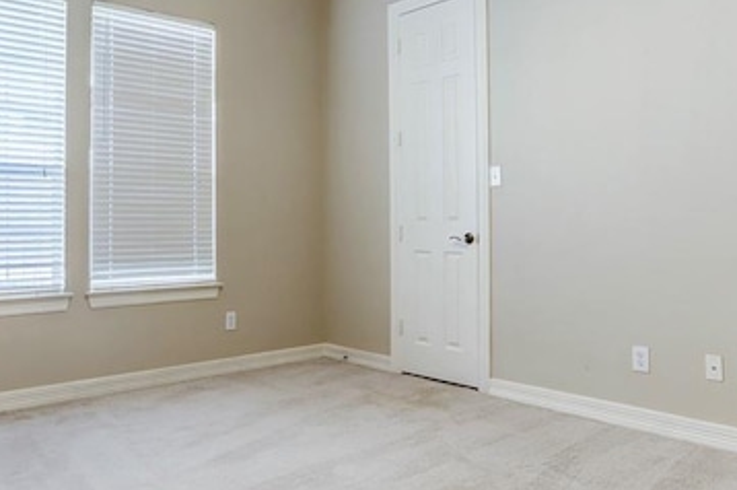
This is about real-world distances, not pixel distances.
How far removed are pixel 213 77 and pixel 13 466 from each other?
9.14 feet

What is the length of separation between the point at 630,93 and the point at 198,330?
2.92m

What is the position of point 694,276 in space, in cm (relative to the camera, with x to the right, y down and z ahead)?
(151, 15, 329)

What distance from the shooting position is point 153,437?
3.02m

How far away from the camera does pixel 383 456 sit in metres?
2.90

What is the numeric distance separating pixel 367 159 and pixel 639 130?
1.88m

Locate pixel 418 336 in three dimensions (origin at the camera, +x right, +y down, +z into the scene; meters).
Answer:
(0.32, 0.62, 4.44)

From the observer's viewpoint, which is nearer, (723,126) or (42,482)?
(42,482)

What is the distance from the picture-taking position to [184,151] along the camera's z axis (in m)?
4.18

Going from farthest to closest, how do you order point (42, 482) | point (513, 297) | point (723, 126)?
point (513, 297)
point (723, 126)
point (42, 482)

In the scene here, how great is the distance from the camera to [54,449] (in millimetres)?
2786

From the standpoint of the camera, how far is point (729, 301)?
3201 millimetres

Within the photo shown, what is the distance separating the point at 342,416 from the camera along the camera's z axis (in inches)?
137

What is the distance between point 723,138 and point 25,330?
3689 mm

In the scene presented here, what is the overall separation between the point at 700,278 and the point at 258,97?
296 cm

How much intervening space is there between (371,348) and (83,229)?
2.21 m

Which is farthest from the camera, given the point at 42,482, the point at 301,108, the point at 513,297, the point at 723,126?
the point at 301,108

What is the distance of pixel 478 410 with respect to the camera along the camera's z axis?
3654mm

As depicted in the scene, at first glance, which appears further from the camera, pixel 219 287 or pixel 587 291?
pixel 219 287

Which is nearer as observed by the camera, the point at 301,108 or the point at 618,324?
the point at 618,324

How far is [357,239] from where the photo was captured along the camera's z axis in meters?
4.85

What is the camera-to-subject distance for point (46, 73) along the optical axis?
352 cm

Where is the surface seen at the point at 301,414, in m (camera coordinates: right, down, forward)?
(-0.37, 0.92, 3.47)
